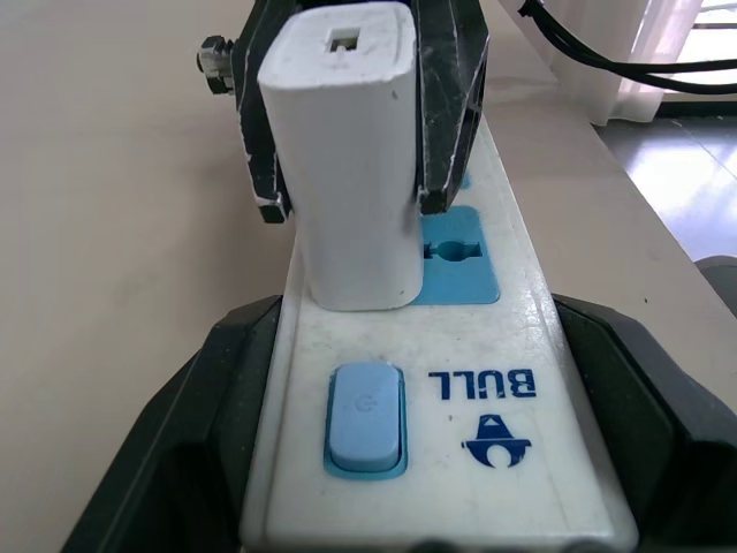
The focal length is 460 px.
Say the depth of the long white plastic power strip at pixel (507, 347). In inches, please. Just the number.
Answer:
3.3
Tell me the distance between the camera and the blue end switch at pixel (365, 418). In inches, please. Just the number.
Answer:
2.8
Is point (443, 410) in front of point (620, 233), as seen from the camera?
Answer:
yep
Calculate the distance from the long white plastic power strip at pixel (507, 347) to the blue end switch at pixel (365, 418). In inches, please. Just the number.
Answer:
1.2
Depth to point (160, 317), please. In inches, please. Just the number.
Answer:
5.0
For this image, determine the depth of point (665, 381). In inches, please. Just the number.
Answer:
2.5
